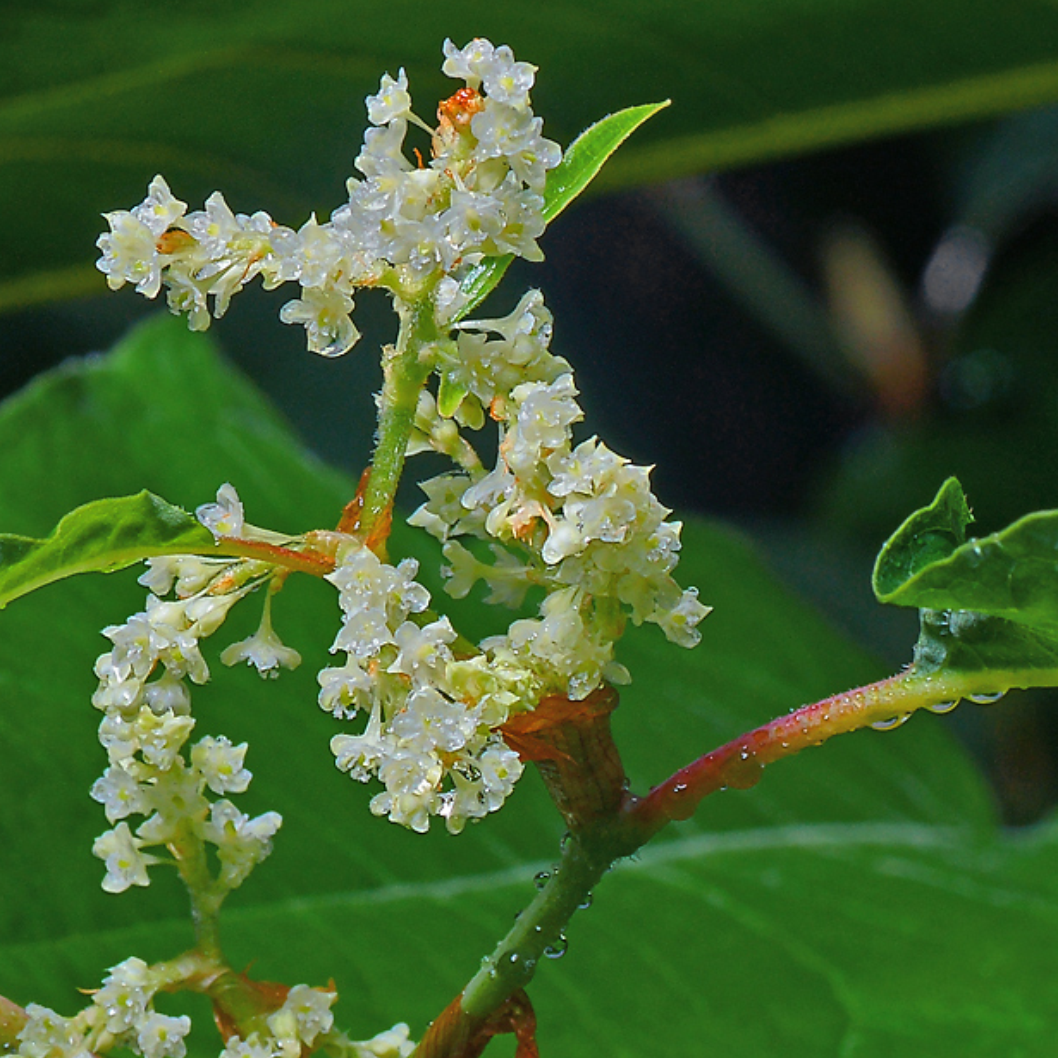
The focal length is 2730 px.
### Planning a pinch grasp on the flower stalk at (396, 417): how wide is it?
about 0.2 cm

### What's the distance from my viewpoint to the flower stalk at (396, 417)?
about 15.0 cm

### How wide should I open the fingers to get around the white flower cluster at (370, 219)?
about 1.3 cm

